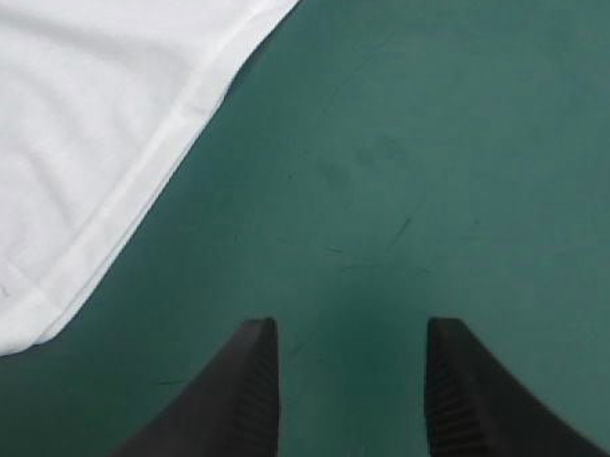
How far from the camera would you say pixel x=148, y=150 is? Report lengths in millimetres. No need to be exact.
365 millimeters

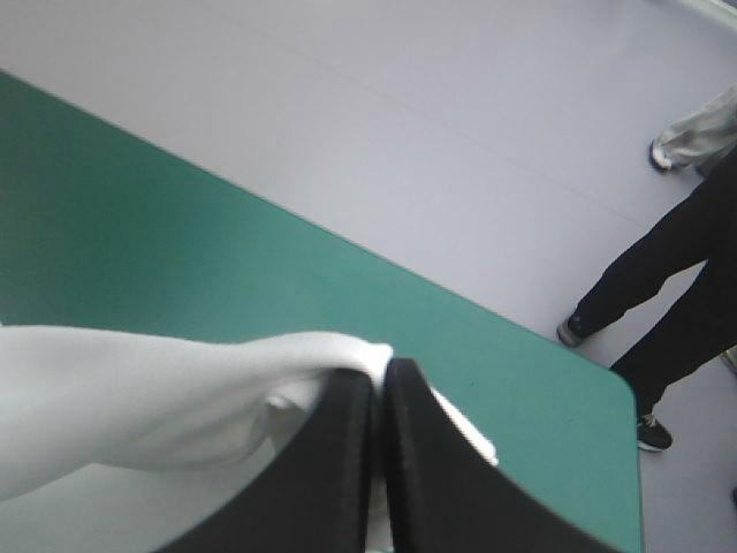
How far from the camera would you say pixel x=498, y=244 is? Report lengths in millimetres. No need to be exact.
2009 millimeters

